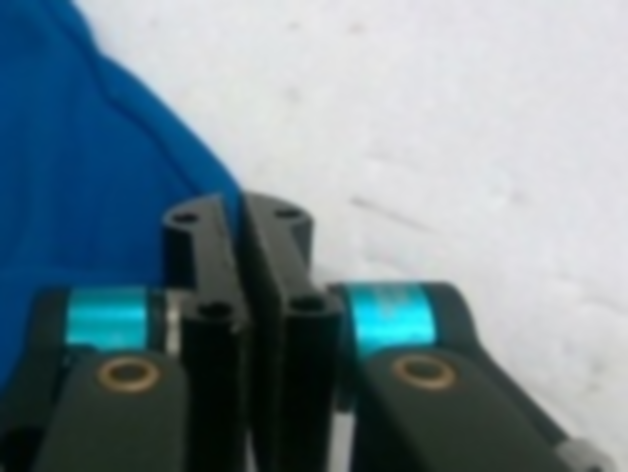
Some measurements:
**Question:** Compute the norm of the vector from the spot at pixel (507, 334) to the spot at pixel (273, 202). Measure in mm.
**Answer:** 43

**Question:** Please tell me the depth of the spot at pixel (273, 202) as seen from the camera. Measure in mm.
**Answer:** 106

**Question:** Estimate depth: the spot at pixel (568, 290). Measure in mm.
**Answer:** 127

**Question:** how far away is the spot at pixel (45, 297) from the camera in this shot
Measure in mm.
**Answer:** 87

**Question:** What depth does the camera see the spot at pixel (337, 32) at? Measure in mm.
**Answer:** 156

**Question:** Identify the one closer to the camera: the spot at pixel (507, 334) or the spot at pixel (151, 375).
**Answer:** spot at pixel (151, 375)

